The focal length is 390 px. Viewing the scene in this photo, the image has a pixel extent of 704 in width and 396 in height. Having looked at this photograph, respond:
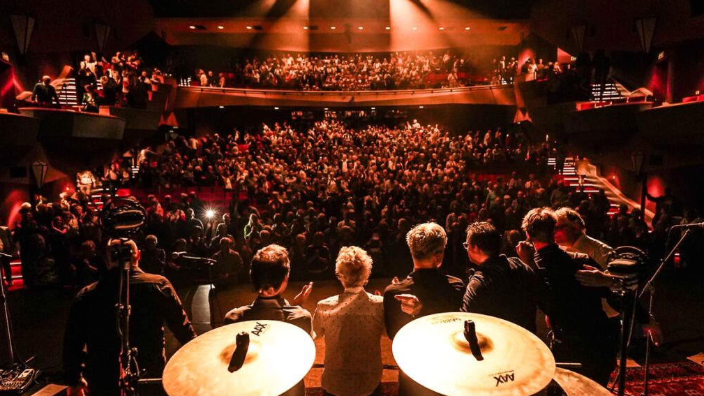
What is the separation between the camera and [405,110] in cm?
1821

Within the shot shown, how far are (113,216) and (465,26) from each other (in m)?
17.3

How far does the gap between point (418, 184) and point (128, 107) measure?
30.4 feet

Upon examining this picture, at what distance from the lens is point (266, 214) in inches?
310

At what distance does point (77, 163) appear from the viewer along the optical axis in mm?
10811

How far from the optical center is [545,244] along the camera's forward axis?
2.24 meters

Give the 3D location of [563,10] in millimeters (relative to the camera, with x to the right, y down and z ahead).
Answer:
(7125, -6304, 12802)

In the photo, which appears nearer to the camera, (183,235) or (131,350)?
(131,350)

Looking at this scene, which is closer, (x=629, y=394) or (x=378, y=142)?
(x=629, y=394)

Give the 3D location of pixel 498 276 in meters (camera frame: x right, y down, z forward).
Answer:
(0.81, 0.43, 2.14)

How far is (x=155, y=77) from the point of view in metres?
14.6

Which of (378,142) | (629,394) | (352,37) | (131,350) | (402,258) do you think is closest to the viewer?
(131,350)

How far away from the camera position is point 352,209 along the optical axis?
282 inches

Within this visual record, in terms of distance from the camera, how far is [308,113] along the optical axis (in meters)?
18.6

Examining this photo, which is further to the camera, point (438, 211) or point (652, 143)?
point (652, 143)

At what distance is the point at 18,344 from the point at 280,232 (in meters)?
3.41

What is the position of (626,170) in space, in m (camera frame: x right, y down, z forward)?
(7.81, -0.77, 10.83)

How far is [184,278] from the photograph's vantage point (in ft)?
21.0

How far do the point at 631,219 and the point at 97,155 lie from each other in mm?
13058

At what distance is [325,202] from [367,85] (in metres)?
10.4

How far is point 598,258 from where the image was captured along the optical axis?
9.29 ft

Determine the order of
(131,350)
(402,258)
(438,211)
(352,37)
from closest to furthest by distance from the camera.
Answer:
(131,350)
(402,258)
(438,211)
(352,37)

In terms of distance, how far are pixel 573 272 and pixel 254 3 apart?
1686 cm
